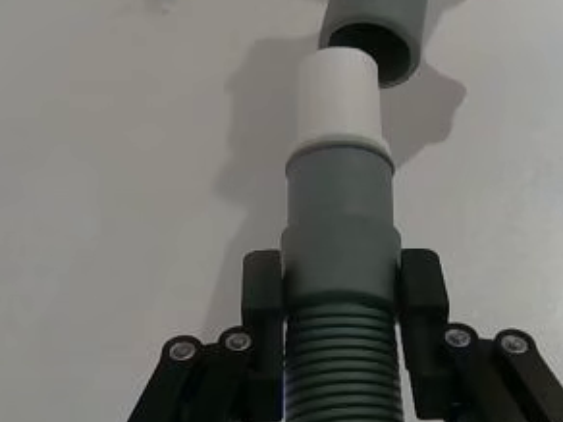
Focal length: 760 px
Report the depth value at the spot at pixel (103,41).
The camera is 15.0 in from the spot at pixel (103,41).

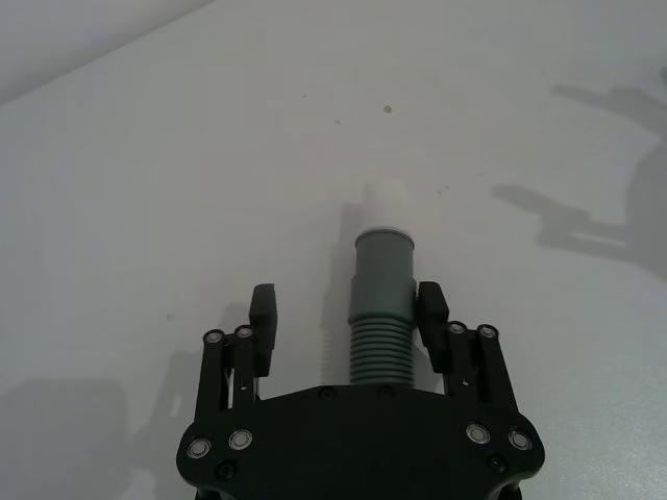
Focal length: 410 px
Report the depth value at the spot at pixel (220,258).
The camera is 7.4 in from the spot at pixel (220,258).

